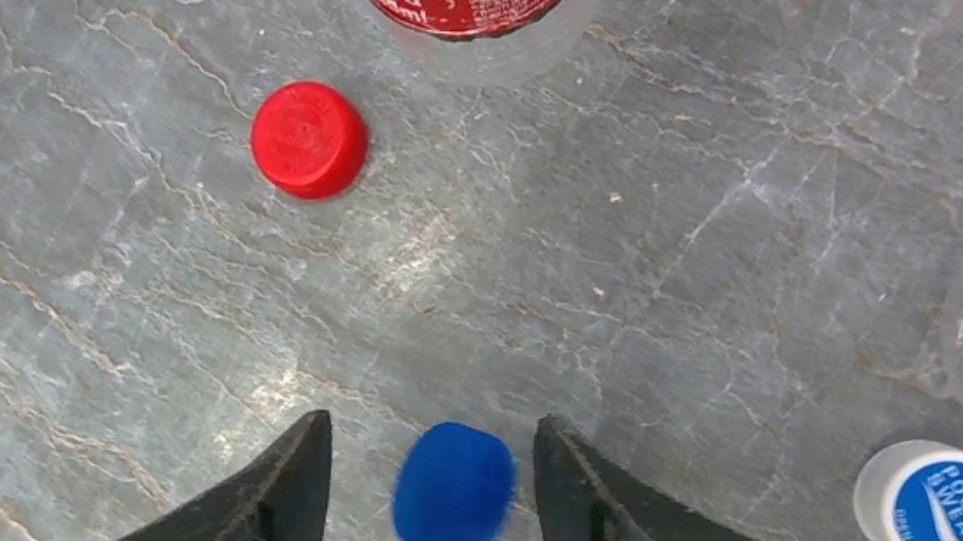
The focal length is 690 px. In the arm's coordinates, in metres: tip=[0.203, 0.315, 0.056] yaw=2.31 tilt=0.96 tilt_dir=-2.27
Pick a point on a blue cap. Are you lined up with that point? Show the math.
Blue cap: at (454, 487)
Spot straight below the gripper: (462, 421)
Gap right in the picture: about -0.001 m
Gap up in the picture: about -0.017 m
Picture right, in the arm's axes = (cos(yaw), sin(yaw)) = (cos(2.31), sin(2.31)) = (-0.674, 0.739)
Picture up, in the arm's axes = (-sin(yaw), cos(yaw)) = (-0.739, -0.674)
Move = gap right * picture right + gap up * picture up = -0.001 * (-0.674, 0.739) + (-0.017) * (-0.739, -0.674) = (0.013, 0.011) m
Target = tip + move = (0.203, 0.315) + (0.013, 0.011) = (0.216, 0.326) m
Length of the move = sqrt(0.013^2 + 0.011^2) = 0.017 m
Lined up (within 0.02 m)? 0.017 < 0.02, so yes
